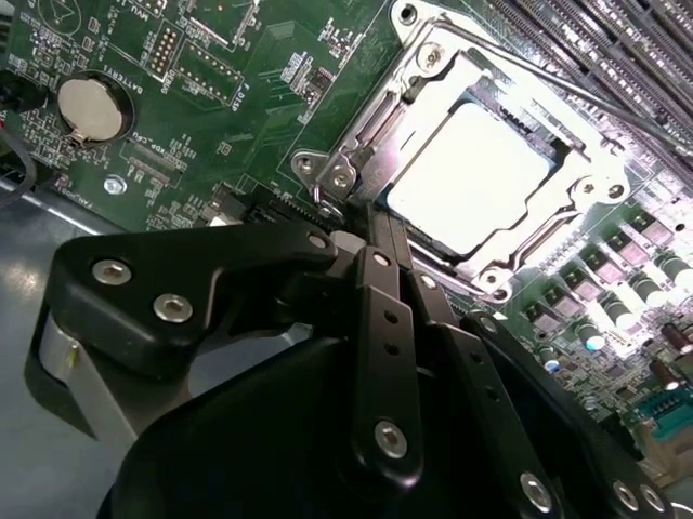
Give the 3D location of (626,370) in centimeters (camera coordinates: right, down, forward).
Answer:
(13.1, 5.3, 19.7)

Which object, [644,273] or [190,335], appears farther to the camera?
[644,273]

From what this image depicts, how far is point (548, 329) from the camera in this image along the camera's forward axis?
17.7cm

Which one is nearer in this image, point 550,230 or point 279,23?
point 279,23

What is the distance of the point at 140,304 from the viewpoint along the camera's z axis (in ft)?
0.235

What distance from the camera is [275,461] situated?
6.4 cm

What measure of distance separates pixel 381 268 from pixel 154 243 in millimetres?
57

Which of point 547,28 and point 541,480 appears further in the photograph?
point 547,28

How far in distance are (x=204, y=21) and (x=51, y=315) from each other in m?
0.098

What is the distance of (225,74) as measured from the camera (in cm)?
13.5

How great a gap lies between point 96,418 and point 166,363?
0.014 metres

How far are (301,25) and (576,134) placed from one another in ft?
0.309

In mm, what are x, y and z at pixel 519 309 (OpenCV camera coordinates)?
(73, 23, 180)

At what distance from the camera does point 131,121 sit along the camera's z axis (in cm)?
14.3

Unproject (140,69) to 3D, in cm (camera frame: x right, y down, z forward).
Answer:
(-6.5, -6.0, 13.6)

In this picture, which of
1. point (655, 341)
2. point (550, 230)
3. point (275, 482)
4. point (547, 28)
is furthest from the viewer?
point (655, 341)

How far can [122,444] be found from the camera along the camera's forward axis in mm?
64

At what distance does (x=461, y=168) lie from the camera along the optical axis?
5.53 inches

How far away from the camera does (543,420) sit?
96 mm

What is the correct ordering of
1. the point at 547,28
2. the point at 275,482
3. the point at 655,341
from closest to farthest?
1. the point at 275,482
2. the point at 547,28
3. the point at 655,341

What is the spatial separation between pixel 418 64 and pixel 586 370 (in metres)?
0.159

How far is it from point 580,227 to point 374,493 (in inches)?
5.37

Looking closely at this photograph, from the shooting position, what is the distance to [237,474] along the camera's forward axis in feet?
0.195
